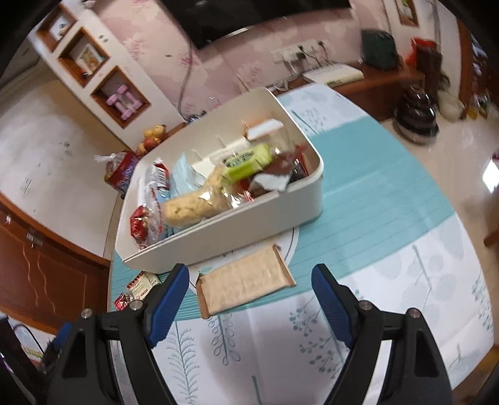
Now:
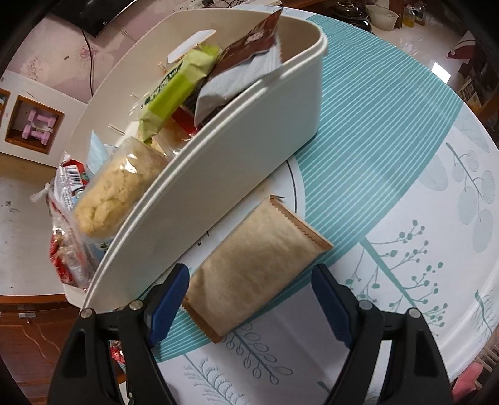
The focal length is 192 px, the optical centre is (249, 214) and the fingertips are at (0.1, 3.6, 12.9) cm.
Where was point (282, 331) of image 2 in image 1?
[247, 326]
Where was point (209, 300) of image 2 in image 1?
[214, 288]
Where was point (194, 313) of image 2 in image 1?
[201, 292]
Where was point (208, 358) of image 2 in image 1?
[191, 329]
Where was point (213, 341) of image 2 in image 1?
[202, 317]
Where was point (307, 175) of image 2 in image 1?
[301, 240]
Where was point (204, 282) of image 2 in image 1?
[217, 277]
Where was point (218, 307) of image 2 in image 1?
[217, 294]
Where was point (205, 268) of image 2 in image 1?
[222, 269]
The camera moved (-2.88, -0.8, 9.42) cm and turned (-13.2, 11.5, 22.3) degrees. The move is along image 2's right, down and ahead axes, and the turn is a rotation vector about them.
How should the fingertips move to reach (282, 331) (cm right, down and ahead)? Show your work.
Same point in image 1: (247, 326)
Lens distortion: large, but it mostly cancels out here
Corrected for the turn = (247, 326) rotated by (13.2, -11.5, -22.3) degrees = (242, 274)
Shift in y = 274 - 331 = -57 px
Pixels from centre = 274 - 214 = 60 px
Depth = (focal length · move down - pixels from centre · move ahead) / shift = (192 · (-0.8) - 60 · 9.42) / (-57) = (-153.6 - 565.2) / (-57) = -718.8 / (-57) = 12.6 cm
Right of the camera ≈ 2.5 cm
Down from the camera ≈ 9.0 cm
Offset = (right, down, depth) - fingertips = (2.5, 9.0, 12.6) - (0.1, 3.6, 12.9) = (2.4, 5.4, -0.3) cm
Would the fingertips close on that exact spot? no
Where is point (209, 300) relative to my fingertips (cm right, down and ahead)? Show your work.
Same point in image 1: (214, 288)
Lens distortion: small
Corrected for the turn = (214, 288) rotated by (13.2, -11.5, -22.3) degrees = (199, 258)
Shift in y = 258 - 300 = -42 px
Pixels from centre = 258 - 214 = 44 px
Depth = (focal length · move down - pixels from centre · move ahead) / shift = (192 · (-0.8) - 44 · 9.42) / (-42) = (-153.6 - 414.48) / (-42) = -568.08 / (-42) = 13.5 cm
Right of the camera ≈ -3.1 cm
Down from the camera ≈ 6.6 cm
Offset = (right, down, depth) - fingertips = (-3.1, 6.6, 13.5) - (0.1, 3.6, 12.9) = (-3.2, 3.0, 0.6) cm
Would the fingertips close on that exact spot? no
